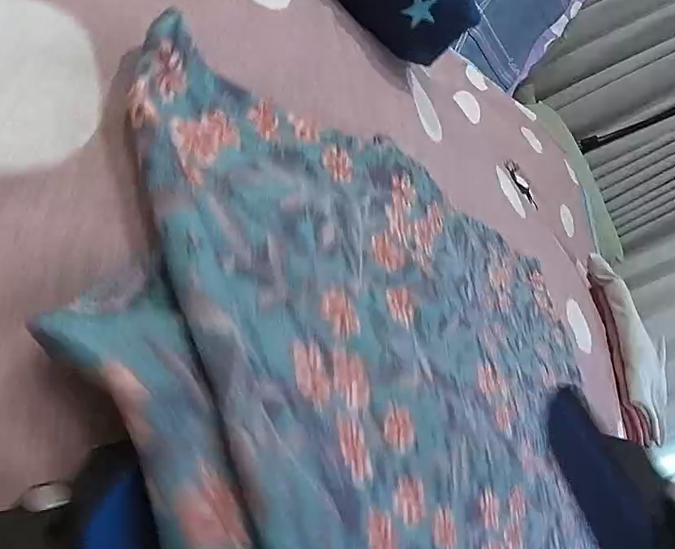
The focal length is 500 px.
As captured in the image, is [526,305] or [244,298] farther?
[526,305]

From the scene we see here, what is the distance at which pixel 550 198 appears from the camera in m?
0.94

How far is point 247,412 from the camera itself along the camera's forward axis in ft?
0.37

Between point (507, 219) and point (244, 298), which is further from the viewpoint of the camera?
point (507, 219)

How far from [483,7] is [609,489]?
50.64 inches

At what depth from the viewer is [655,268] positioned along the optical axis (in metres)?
1.31

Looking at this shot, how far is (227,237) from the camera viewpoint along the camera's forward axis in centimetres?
14.5

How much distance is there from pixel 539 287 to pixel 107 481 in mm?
456

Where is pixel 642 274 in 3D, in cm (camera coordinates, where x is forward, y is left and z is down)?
(133.4, -93.3, 0.5)

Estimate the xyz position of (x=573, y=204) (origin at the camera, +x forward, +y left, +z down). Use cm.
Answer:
(103.2, -53.0, -15.7)

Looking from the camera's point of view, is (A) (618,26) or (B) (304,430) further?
(A) (618,26)

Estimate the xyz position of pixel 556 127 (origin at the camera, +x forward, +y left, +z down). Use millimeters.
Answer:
(1361, -656, -445)

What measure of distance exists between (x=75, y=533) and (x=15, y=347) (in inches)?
1.79

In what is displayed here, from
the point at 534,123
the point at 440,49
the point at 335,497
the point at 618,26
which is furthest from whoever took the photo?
the point at 618,26

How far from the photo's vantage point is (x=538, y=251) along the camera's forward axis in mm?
544

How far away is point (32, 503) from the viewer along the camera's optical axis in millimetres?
67

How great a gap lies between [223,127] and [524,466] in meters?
0.23

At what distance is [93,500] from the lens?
2.85 inches

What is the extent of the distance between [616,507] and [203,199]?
0.13 metres

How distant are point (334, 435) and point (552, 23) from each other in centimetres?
152.9

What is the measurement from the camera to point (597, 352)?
0.60 meters

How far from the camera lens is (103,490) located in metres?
0.08

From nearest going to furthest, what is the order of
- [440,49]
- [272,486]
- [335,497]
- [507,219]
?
[272,486]
[335,497]
[440,49]
[507,219]
